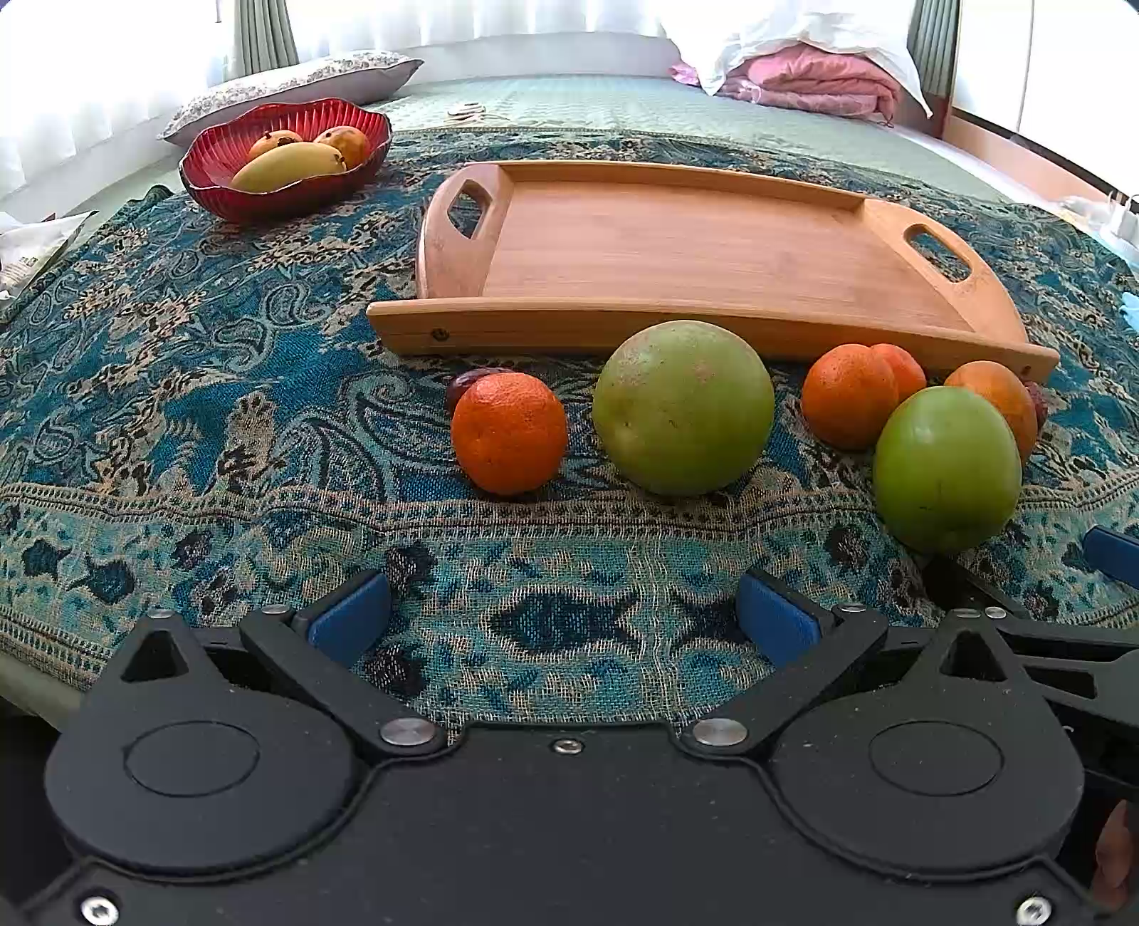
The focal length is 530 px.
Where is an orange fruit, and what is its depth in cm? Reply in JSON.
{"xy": [507, 422], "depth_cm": 15.8}
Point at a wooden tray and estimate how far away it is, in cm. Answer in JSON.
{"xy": [579, 255], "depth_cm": 28.8}
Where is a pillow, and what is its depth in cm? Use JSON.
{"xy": [361, 78], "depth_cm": 100.3}
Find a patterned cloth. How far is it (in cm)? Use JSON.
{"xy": [215, 441], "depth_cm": 18.5}
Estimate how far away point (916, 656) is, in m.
0.07
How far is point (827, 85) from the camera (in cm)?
101.6
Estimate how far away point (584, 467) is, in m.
0.18
